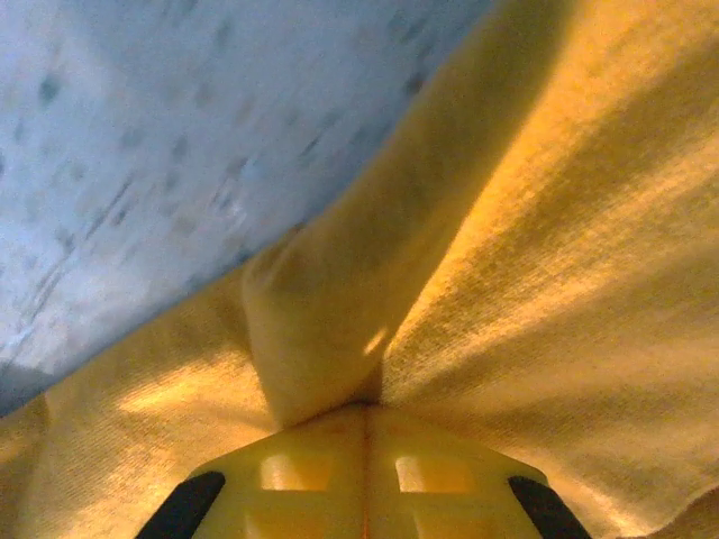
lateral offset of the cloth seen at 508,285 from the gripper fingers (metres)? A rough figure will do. Measured left/right from the fingertips, the cloth seen at 508,285 sits 0.02 m right.
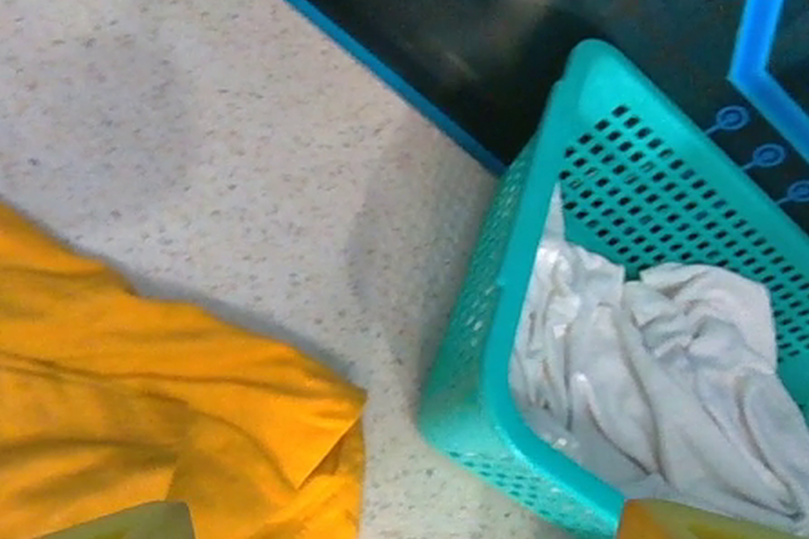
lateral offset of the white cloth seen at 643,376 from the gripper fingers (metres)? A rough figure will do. Measured left/right from the fingertips, the white cloth seen at 643,376 sits 0.15 m right.
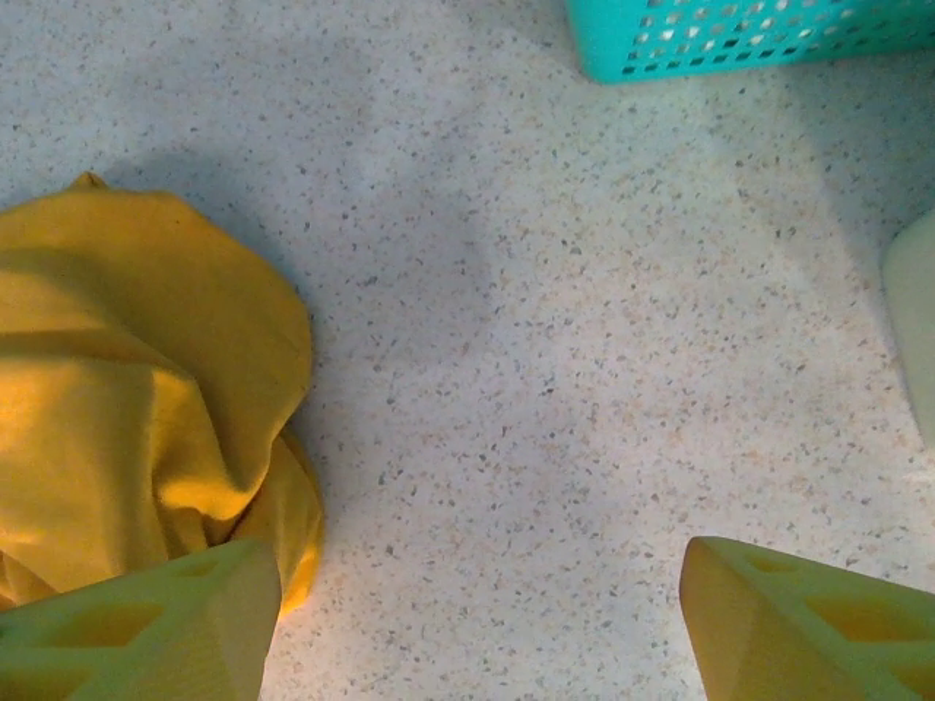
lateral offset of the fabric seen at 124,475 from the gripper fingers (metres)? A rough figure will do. Measured left/right from the fingertips, the fabric seen at 124,475 sits 0.11 m left.
